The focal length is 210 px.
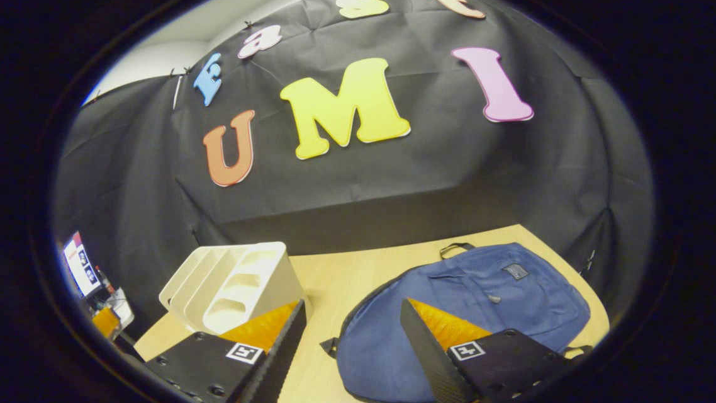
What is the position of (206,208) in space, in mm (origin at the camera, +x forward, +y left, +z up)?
(708, 668, -22)

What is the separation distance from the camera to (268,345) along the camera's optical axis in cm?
6.9

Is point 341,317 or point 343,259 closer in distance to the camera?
point 341,317

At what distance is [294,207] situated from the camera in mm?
631

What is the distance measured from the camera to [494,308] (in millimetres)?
204

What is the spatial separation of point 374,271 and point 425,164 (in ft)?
1.156

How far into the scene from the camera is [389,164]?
1.791 feet

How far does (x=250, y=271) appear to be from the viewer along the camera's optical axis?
11.24 inches

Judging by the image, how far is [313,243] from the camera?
66.0 centimetres

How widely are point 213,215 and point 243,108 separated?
1.696 feet

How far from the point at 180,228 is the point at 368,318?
99.1 cm

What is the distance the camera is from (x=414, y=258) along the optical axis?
51.3 centimetres

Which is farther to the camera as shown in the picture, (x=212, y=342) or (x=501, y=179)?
(x=501, y=179)

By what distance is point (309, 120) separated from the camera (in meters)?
0.568

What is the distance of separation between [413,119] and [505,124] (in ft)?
0.897

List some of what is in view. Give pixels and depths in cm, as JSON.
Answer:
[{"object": "blue schoolbag", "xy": [470, 304], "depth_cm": 22.9}, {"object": "wooden table", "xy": [351, 266], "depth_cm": 53.7}, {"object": "bookshelf", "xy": [234, 284], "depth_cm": 27.0}]

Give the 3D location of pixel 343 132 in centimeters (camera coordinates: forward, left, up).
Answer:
(56.0, 4.0, 23.0)

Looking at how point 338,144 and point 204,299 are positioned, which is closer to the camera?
point 204,299
